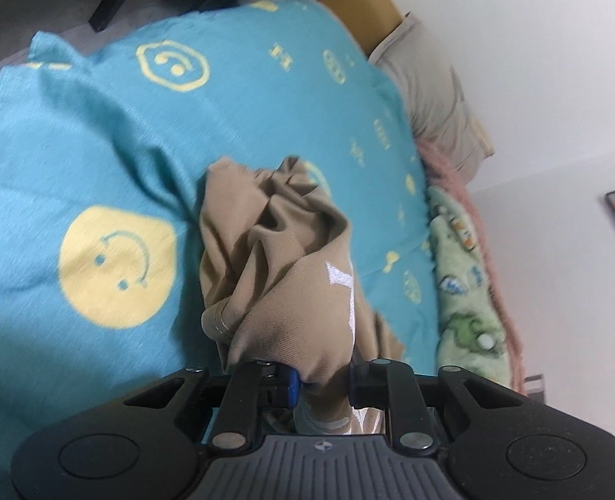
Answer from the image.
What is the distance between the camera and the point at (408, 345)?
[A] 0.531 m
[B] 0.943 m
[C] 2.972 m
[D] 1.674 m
[A]
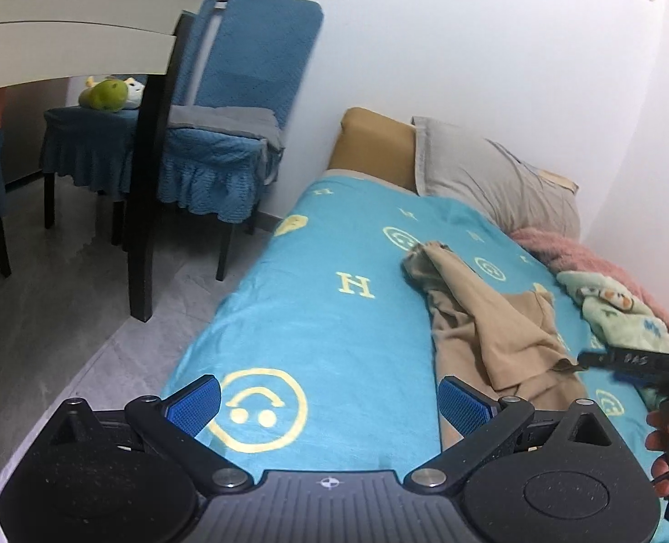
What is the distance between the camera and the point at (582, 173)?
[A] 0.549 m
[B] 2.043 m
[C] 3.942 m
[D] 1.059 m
[D]
